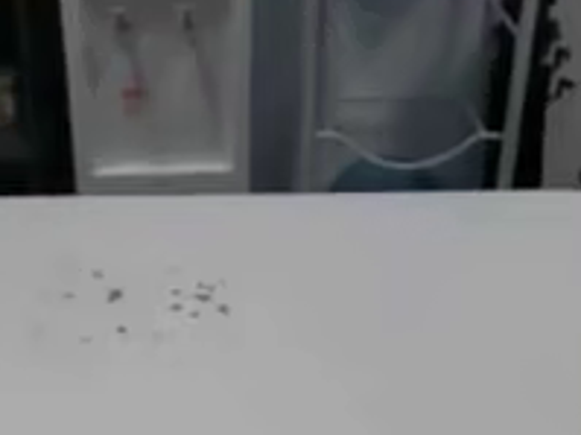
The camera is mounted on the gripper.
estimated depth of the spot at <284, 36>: 1954 mm
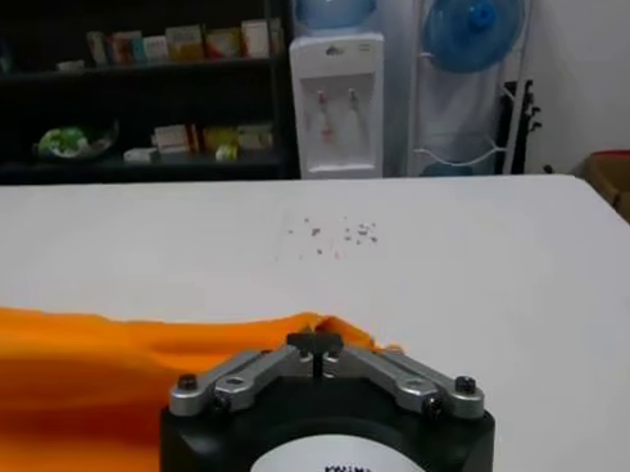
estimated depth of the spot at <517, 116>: 1452 mm
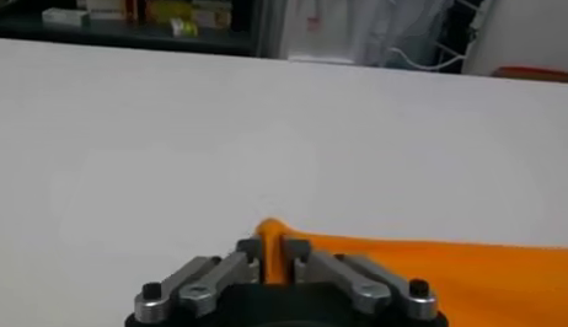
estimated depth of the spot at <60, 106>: 309 mm
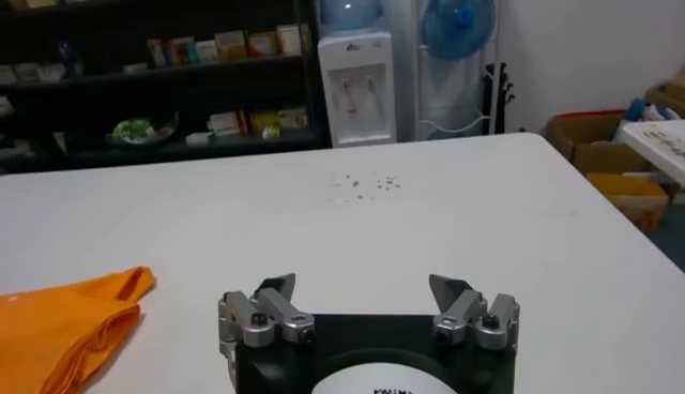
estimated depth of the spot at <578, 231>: 417 mm
